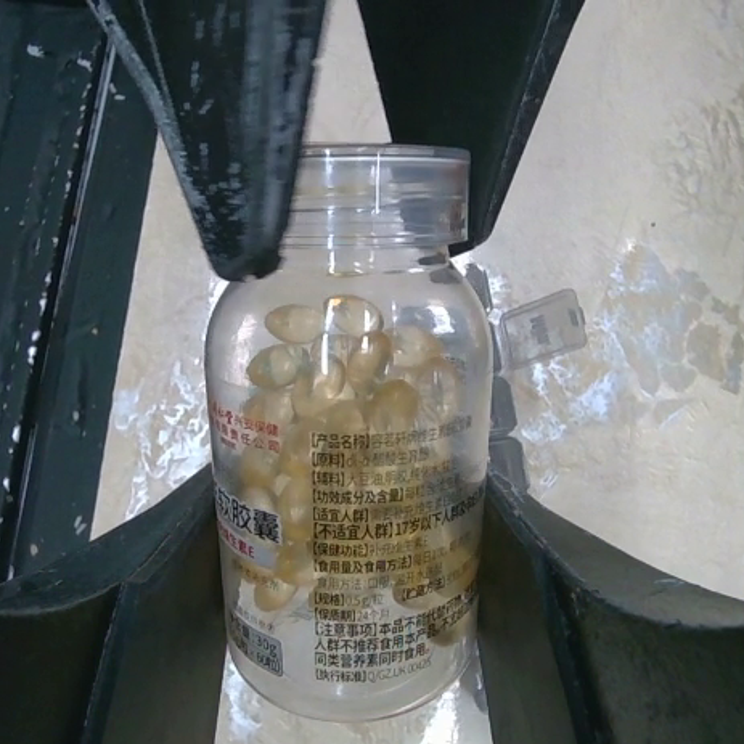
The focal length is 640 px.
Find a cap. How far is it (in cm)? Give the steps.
Position in the image: (388, 185)
Endpoints: (376, 145), (376, 246)
Apparent span = 246 − 145 = 101 px
True span ≈ 1.4 cm
Distance = focal length × true span / apparent span = 640 × 1.4 / 101 = 8.9 cm
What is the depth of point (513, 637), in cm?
10.2
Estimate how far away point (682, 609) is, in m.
0.065
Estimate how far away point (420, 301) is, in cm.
9.6
